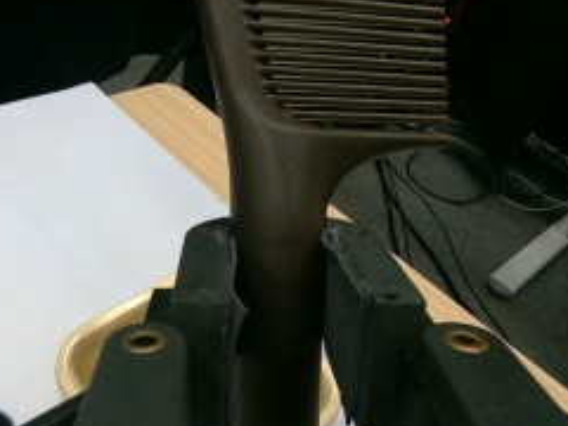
Query: Based on this photo, what's the distance between the surface at (x=550, y=259) and the surface at (x=545, y=318)? Answer in centimetres. Tell me briefly.
Result: I'd say 19.8 centimetres.
Query: For the surface at (x=412, y=24) and the surface at (x=481, y=126), whose distance to the camera is larger? Tell me briefly.
Result: The surface at (x=481, y=126) is further away.
Query: How far from the camera would you say the surface at (x=341, y=261) is? Answer in centimetres. Tell me briefly.
Result: The camera is 8.7 centimetres from the surface at (x=341, y=261).
Query: Is the surface at (x=363, y=320) set back farther from the camera than the surface at (x=545, y=318)? True or false?
Result: false
Query: Estimate depth: the surface at (x=415, y=57). Answer in centimetres. Tell me briefly.
Result: It's roughly 10.1 centimetres from the lens.
